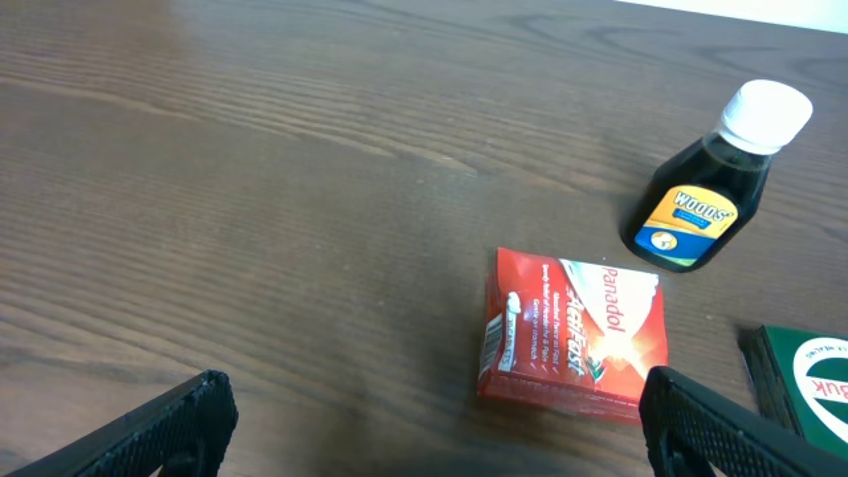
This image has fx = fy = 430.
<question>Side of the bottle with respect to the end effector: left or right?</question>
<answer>Right</answer>
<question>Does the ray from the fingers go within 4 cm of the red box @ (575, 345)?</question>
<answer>No</answer>
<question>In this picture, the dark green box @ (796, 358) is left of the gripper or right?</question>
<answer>Right</answer>
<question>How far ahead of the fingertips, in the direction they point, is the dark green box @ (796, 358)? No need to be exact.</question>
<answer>9 cm</answer>
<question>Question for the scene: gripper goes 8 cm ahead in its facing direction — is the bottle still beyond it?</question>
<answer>Yes</answer>
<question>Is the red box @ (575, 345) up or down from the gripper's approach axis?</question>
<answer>Down</answer>
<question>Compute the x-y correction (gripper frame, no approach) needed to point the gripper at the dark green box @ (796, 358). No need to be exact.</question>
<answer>18 cm to the right; 7 cm down</answer>
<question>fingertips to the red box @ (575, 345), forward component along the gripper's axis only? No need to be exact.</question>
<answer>8 cm</answer>
